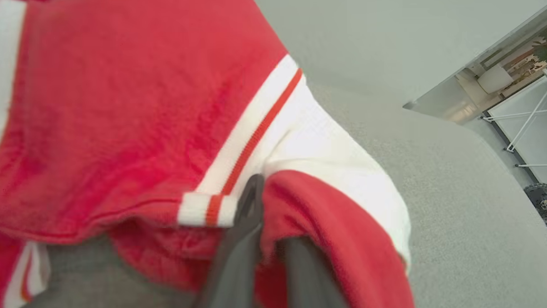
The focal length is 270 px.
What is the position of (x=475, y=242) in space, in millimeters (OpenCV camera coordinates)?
(197, 86, 268)

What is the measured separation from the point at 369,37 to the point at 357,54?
51 mm

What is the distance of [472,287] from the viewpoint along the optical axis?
0.228 m

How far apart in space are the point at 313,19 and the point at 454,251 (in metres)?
0.497

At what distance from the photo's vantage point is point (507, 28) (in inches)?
30.56

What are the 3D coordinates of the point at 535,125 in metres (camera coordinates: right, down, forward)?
(2.497, -0.268, 2.630)

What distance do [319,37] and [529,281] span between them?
0.546 meters

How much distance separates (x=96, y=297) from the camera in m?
0.098

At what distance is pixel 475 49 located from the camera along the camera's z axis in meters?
0.833

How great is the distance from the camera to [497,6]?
0.701 metres

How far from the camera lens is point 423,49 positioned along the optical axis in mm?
772

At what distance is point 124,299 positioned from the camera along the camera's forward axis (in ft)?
0.337

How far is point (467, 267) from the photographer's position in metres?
0.239

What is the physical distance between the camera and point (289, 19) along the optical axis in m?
0.550

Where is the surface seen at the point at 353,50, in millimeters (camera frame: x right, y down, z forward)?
(199, -259, 693)
